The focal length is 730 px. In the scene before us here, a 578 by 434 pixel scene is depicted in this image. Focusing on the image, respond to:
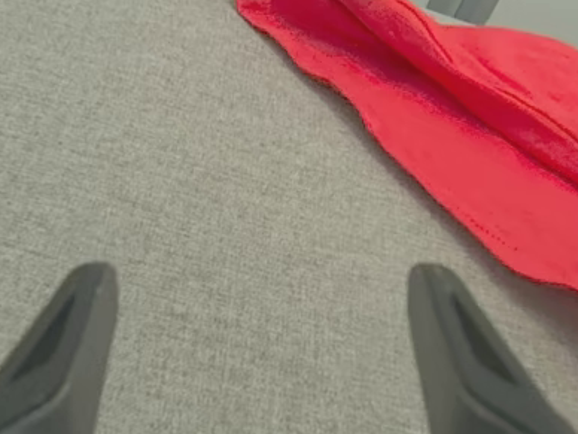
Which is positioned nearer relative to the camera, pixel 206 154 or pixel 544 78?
pixel 206 154

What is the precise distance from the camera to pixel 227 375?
182 mm

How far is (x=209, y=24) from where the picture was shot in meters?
0.312

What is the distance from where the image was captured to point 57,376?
0.080 metres

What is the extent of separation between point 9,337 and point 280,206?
0.317 ft

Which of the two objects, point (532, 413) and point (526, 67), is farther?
point (526, 67)

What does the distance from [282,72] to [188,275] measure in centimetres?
12.4

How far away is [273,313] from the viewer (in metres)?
0.201

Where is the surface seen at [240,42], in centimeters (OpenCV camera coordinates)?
(-2.0, -7.3, 30.8)

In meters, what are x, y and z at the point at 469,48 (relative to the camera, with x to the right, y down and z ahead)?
(0.073, -0.068, 0.302)

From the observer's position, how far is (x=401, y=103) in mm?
290

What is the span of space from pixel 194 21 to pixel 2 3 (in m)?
0.078

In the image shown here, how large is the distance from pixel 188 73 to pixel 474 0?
21.65 inches

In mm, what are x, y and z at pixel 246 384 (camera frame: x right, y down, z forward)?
(-11, 42, 183)

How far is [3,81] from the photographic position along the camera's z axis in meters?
0.238

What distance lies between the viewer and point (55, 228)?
7.83 inches

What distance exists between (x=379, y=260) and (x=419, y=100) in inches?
3.59

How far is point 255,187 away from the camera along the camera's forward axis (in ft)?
0.779

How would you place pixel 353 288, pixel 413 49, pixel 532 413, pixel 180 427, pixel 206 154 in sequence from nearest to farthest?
pixel 532 413 → pixel 180 427 → pixel 353 288 → pixel 206 154 → pixel 413 49

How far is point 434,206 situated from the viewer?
0.260 metres

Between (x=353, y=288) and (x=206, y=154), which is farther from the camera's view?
(x=206, y=154)

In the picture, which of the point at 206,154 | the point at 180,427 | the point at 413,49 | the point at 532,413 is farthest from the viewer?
the point at 413,49
